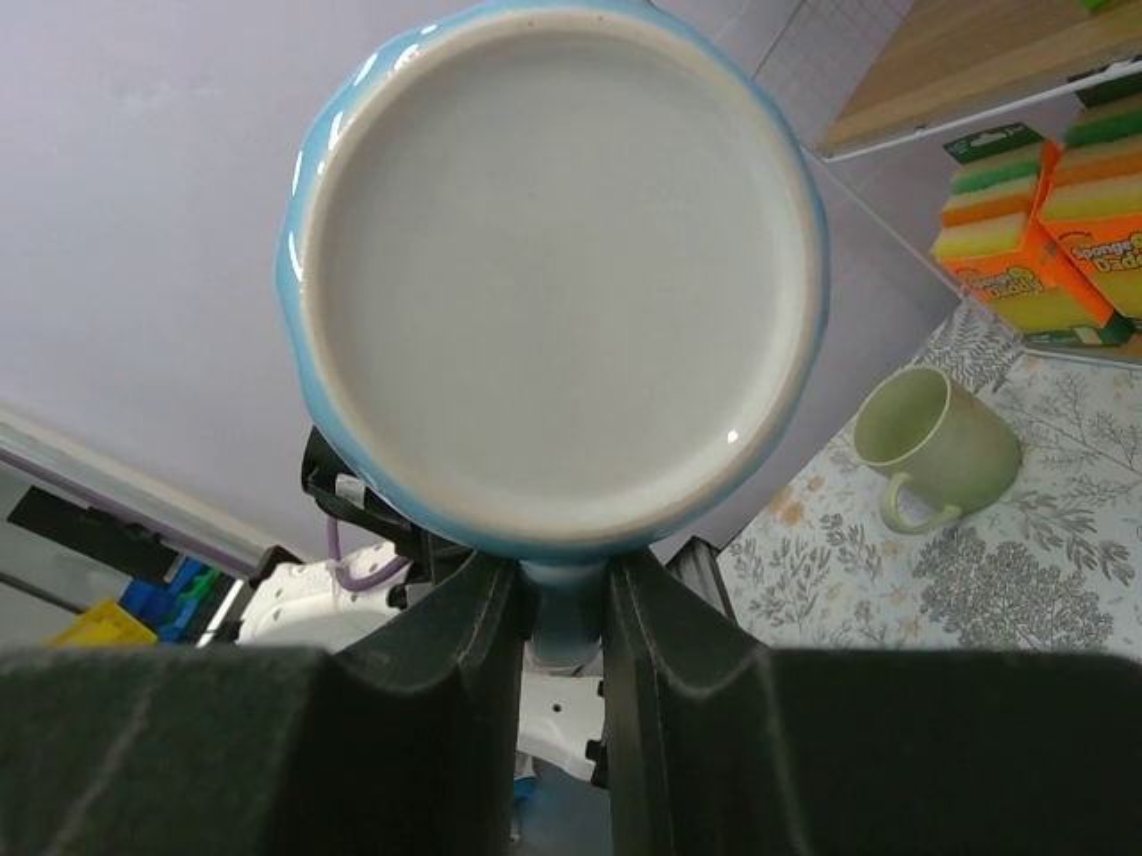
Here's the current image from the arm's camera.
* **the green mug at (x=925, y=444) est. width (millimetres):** 98
